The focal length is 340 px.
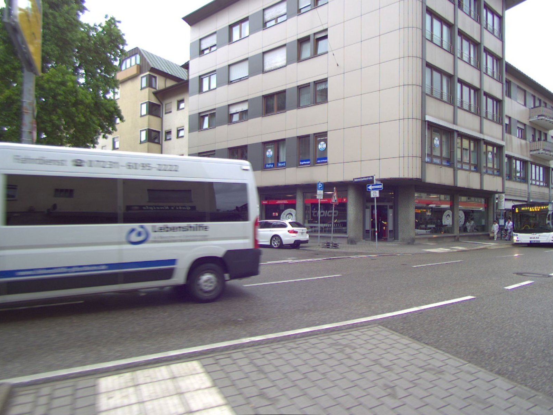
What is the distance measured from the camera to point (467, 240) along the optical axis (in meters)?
20.9

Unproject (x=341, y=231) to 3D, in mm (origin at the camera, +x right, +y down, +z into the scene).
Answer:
(3919, 1413, 20358)

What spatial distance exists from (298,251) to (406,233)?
9115 mm

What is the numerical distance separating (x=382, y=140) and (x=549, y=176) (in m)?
28.9

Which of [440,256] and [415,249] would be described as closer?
[440,256]

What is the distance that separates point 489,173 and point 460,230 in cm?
446

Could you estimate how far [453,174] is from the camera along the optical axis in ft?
68.5

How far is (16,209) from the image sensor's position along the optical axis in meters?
4.83

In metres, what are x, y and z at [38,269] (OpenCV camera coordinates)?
(-3.22, 0.81, 4.66)

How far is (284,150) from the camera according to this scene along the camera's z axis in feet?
76.0

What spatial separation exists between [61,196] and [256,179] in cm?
311

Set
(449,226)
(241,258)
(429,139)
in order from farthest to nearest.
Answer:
(449,226), (429,139), (241,258)

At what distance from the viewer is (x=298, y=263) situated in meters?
10.7

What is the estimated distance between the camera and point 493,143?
980 inches

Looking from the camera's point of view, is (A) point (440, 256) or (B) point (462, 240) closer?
(A) point (440, 256)

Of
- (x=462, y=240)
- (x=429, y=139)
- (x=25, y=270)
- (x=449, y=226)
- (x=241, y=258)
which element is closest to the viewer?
(x=25, y=270)

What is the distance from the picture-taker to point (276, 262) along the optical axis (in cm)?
635

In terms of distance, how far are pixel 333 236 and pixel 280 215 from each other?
14862mm

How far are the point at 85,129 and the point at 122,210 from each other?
60.8ft

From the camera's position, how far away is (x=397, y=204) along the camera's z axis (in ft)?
67.0

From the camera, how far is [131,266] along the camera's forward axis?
17.2 feet

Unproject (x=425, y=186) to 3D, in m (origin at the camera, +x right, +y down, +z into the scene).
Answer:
(9.26, -1.23, 21.04)

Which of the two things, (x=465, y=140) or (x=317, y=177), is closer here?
(x=317, y=177)
